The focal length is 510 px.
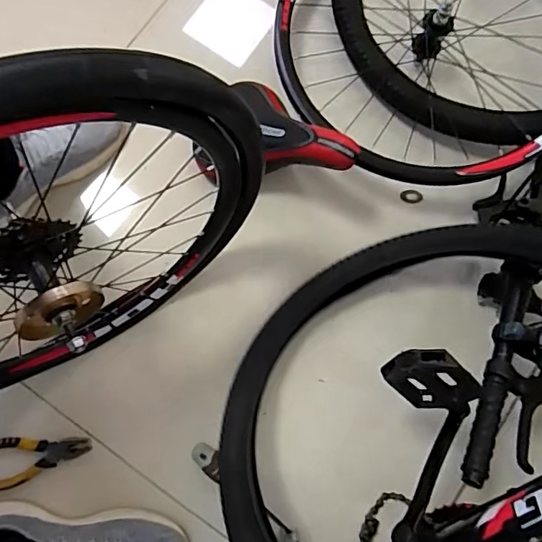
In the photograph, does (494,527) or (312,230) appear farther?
(312,230)

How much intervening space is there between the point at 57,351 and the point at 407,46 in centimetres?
67.4

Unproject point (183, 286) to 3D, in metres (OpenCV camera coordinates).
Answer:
(-0.128, 0.022, 0.723)

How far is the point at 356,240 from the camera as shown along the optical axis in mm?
771

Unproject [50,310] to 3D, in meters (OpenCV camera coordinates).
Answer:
(-0.217, 0.039, 0.484)

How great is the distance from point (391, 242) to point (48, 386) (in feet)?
1.762

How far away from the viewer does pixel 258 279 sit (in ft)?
2.488

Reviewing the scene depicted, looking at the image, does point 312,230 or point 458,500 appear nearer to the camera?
point 458,500

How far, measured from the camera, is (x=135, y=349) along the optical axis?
2.404 feet

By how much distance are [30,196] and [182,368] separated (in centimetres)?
31.8

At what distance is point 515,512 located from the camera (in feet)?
1.772

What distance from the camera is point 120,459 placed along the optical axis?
704 millimetres

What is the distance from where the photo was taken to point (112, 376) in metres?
0.725

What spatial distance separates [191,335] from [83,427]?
0.656ft

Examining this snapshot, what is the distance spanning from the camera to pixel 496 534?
1.784 feet

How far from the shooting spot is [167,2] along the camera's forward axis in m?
0.894

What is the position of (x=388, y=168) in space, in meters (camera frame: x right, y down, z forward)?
(0.160, -0.141, 0.711)

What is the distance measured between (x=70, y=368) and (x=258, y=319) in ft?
0.944

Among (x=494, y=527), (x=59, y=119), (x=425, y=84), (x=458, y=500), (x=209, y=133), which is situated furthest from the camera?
(x=425, y=84)

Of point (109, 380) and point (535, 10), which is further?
point (535, 10)

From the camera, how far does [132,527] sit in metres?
0.649

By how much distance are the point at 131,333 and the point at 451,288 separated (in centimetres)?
48.1

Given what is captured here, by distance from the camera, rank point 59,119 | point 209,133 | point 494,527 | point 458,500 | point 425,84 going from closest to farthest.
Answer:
point 59,119, point 209,133, point 494,527, point 458,500, point 425,84
